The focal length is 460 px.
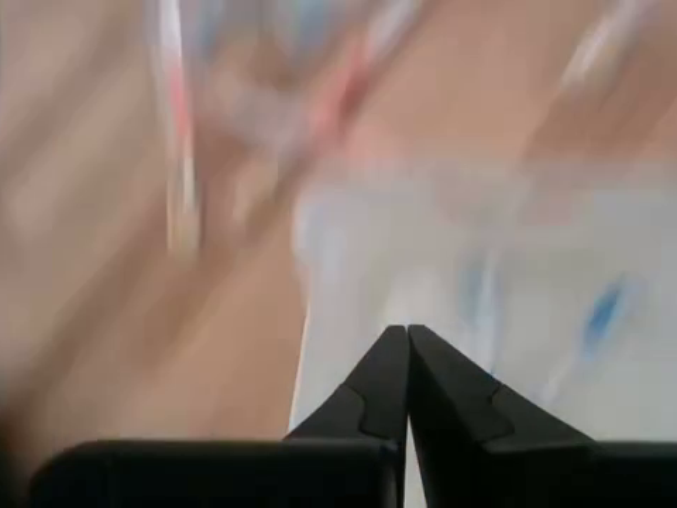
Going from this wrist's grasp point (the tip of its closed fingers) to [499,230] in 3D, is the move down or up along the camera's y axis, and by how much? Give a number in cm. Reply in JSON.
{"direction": "up", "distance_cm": 3.2}

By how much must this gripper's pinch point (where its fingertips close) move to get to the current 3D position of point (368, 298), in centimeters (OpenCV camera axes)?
(-0.2, 0.2, 12.0)

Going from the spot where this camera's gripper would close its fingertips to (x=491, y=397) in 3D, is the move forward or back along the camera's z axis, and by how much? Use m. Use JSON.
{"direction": "back", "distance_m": 0.041}

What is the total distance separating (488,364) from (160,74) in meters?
0.27

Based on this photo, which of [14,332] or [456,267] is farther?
[14,332]

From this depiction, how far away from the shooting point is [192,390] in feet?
0.79

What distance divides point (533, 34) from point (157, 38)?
0.24 meters

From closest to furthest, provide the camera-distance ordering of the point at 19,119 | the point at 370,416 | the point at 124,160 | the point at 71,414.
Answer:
the point at 370,416
the point at 71,414
the point at 124,160
the point at 19,119

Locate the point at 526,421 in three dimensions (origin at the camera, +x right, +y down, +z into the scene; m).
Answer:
(0.026, 0.023, 0.060)

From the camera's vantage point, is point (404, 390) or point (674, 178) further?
point (674, 178)

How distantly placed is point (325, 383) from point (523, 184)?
139 millimetres

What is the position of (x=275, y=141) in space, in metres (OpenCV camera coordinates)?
(-0.036, -0.065, 0.268)

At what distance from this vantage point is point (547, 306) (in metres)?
0.20

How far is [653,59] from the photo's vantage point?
22.2 cm

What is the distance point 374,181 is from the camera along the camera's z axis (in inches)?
9.56

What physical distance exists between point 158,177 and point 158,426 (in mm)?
144

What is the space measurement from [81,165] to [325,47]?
0.17m

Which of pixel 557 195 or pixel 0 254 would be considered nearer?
pixel 557 195

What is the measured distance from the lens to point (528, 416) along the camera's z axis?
0.203ft

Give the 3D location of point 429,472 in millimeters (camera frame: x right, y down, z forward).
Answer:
(17, 40, 82)

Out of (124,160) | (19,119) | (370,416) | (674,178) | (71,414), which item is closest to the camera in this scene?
(370,416)

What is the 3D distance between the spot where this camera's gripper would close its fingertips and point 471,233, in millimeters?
128

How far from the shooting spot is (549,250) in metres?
0.21

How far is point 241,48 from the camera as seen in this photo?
295 millimetres

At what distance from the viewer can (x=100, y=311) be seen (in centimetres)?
26.9

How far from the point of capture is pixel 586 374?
19.2 centimetres

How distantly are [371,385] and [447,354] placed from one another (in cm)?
2.1
